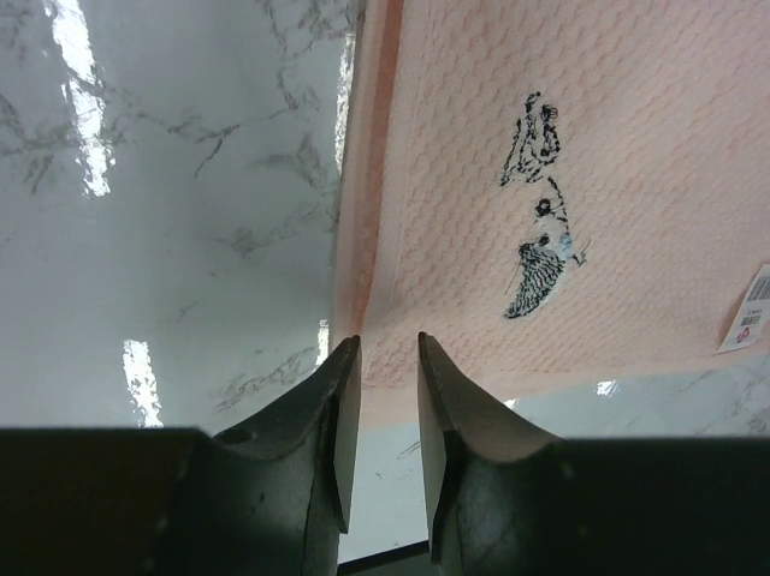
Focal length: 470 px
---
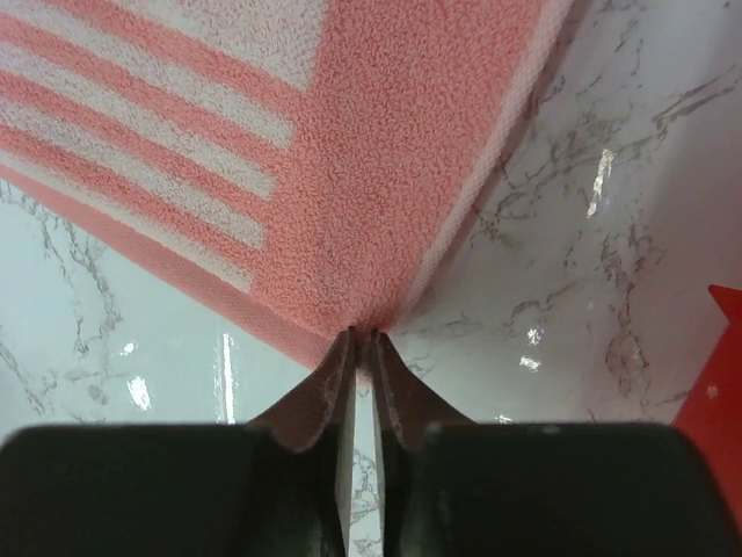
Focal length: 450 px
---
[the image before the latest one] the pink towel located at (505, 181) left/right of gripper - right
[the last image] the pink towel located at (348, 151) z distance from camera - 13.1 centimeters
